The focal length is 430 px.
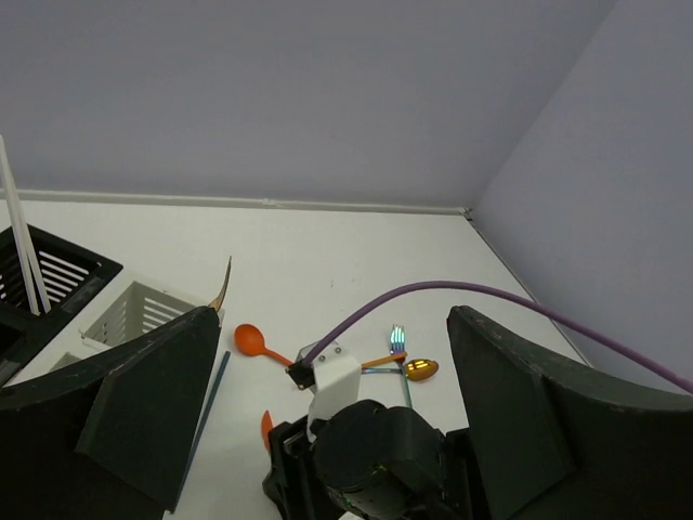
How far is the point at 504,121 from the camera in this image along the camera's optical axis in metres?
0.903

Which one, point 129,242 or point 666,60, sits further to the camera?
point 666,60

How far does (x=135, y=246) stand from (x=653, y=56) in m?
0.909

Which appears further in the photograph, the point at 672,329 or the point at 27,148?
the point at 672,329

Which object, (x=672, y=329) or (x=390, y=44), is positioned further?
(x=672, y=329)

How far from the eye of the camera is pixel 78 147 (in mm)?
609

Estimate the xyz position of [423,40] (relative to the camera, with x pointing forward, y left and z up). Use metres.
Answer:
(0.691, -0.122, 0.370)

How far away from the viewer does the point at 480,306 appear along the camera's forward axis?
0.803 m

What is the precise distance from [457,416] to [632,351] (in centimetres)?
41.2

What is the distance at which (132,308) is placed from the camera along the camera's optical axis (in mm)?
421

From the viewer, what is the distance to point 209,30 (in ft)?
1.836

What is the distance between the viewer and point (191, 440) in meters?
0.124

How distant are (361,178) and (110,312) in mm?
589

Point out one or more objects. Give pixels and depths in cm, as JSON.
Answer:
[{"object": "gold spoon", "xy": [421, 369], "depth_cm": 60.9}, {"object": "orange spoon", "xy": [251, 339], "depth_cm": 54.7}, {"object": "teal fork", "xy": [397, 339], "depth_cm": 64.9}]

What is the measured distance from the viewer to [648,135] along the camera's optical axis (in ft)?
2.437

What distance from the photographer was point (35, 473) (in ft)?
0.211

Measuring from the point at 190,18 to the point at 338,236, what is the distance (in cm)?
41.1

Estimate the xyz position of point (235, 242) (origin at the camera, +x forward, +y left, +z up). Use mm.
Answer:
(685, 185, 39)
